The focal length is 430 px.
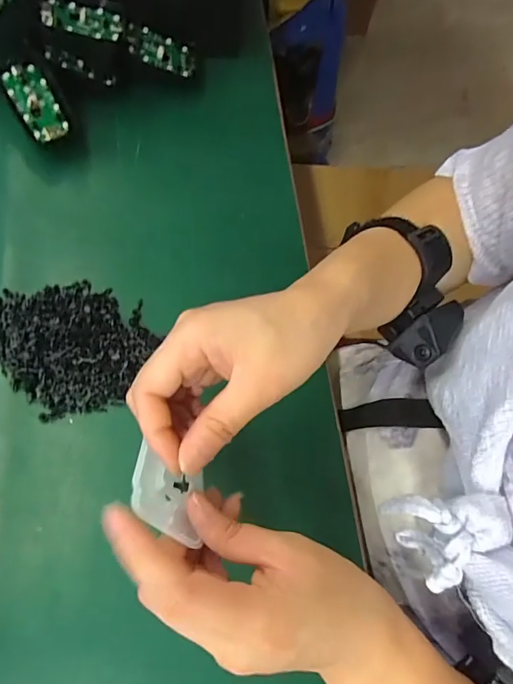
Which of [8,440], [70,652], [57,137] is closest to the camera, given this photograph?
[70,652]

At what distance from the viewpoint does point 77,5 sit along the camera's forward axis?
38.2cm

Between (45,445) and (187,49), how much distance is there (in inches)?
14.78

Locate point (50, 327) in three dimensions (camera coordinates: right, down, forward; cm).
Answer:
(-15.1, -0.7, 30.3)

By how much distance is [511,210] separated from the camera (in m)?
0.281

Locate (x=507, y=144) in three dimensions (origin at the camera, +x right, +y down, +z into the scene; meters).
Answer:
(0.146, -0.111, 0.286)

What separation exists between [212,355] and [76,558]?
168 millimetres

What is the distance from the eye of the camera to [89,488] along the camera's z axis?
10.59 inches

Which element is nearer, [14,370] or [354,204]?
[14,370]

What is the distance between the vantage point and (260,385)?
0.206 metres

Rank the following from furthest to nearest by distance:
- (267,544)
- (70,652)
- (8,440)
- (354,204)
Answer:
1. (354,204)
2. (8,440)
3. (70,652)
4. (267,544)

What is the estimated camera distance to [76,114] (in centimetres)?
38.7

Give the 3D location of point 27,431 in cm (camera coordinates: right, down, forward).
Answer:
(-16.2, 6.5, 28.0)

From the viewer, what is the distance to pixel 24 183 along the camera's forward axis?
0.359m

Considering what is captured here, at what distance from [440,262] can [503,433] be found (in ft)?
0.419

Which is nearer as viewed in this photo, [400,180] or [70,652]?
[70,652]

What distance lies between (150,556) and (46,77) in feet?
1.311

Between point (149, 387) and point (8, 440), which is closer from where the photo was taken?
point (149, 387)

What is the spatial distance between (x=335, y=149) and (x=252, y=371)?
4.405 feet

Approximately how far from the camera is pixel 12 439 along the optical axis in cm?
27.7

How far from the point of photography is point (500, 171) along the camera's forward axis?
28.5cm

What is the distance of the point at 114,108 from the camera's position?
407 mm

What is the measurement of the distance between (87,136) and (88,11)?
0.298 ft
